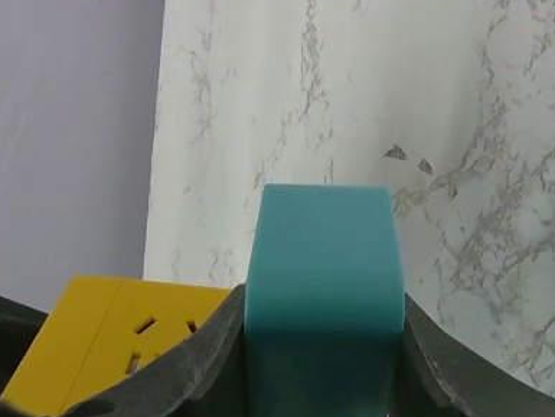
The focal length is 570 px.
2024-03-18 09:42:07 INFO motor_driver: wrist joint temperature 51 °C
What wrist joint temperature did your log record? The log recorded a wrist joint temperature of 51 °C.
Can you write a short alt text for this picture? Teal block in a dark gripper over a white marble-patterned surface.
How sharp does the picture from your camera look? Somewhat soft and low-resolution
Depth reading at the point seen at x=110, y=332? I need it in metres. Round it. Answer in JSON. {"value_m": 0.16}
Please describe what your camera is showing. A smooth teal block is held up close between dark gripper fingers above a white marbled surface, with part of a yellow object with dark slots at the lower left.
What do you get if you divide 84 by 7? Dividing 84 by 7 gives 12.
